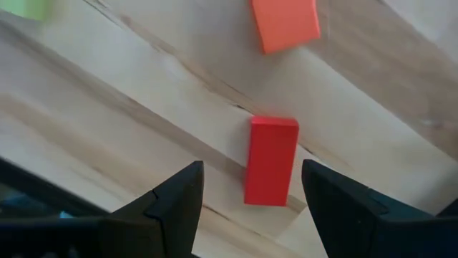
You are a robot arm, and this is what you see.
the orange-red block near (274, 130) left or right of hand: Right
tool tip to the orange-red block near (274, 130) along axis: 4 centimetres
